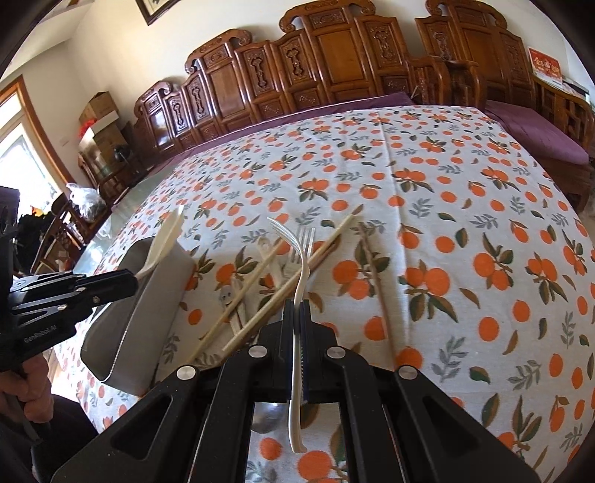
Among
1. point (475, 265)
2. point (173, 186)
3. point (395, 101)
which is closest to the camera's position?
point (475, 265)

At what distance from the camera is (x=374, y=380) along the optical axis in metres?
0.06

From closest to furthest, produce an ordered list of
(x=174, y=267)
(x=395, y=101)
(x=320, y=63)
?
(x=174, y=267)
(x=395, y=101)
(x=320, y=63)

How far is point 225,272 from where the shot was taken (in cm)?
26.4

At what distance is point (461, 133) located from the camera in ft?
1.02

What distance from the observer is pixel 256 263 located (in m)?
0.26

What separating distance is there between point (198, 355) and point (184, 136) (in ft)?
5.58

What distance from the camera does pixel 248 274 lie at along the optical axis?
250 millimetres

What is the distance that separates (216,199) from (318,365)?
1.269 feet

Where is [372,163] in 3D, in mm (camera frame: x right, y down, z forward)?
(116, -132, 317)

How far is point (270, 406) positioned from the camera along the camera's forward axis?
0.13 metres

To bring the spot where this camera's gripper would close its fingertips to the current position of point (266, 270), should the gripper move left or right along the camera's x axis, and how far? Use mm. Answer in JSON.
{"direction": "left", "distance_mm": 34}

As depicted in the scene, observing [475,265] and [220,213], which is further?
[220,213]

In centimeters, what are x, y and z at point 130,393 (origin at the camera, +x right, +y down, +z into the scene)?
(-18.4, 15.9, 16.7)

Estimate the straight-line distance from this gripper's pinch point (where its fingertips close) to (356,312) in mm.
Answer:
73

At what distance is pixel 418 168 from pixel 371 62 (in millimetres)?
1006

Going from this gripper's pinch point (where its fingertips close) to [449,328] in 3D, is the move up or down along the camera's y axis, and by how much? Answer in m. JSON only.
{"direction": "down", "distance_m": 0.024}

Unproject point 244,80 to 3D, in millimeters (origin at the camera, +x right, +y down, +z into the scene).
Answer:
(-308, -1007, 1058)

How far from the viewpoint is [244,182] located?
406 millimetres

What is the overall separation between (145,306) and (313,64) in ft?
4.21

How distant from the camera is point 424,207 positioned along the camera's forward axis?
23.0 centimetres

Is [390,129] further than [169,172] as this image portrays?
No

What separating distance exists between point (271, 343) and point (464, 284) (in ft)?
0.56

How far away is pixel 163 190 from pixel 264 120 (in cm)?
87.1

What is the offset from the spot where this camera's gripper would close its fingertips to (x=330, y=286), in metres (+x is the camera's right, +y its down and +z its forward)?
(0.030, -0.004, 0.077)

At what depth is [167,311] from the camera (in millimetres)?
234

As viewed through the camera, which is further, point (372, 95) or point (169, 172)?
point (372, 95)
